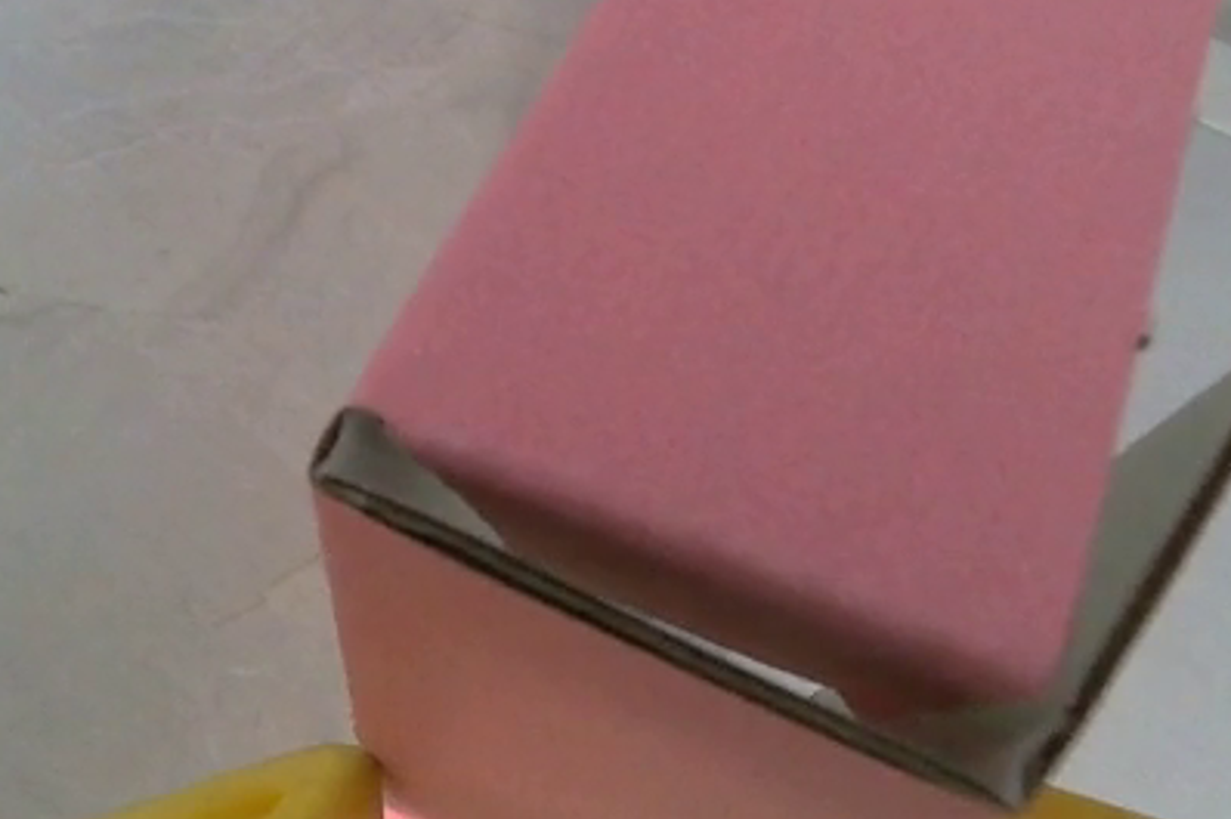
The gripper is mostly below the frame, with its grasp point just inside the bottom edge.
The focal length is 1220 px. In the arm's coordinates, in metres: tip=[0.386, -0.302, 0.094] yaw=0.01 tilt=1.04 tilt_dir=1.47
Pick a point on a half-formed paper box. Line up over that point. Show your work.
Half-formed paper box: at (728, 434)
Where the gripper would land: (608, 812)
Gap right in the picture ≈ -0.005 m (as if seen from straight overhead; perspective puts the point's pixel right of the landing spot)
Gap up in the picture ≈ 0.005 m
Picture right, in the arm's axes = (cos(yaw), sin(yaw)) = (cos(0.01), sin(0.01)) = (1.000, 0.010)
Picture up, in the arm's axes = (-sin(yaw), cos(yaw)) = (-0.010, 1.000)
Move = gap right × picture right + gap up × picture up = -0.005 × (1.000, 0.010) + 0.005 × (-0.010, 1.000) = (-0.005, 0.005) m
Goal = tip + move = (0.386, -0.302) + (-0.005, 0.005) = (0.381, -0.297) m
Length of the move = √((-0.005)² + 0.005²) = 0.007 m
Already lined up (within 0.02 m)? 0.007 < 0.02, so yes
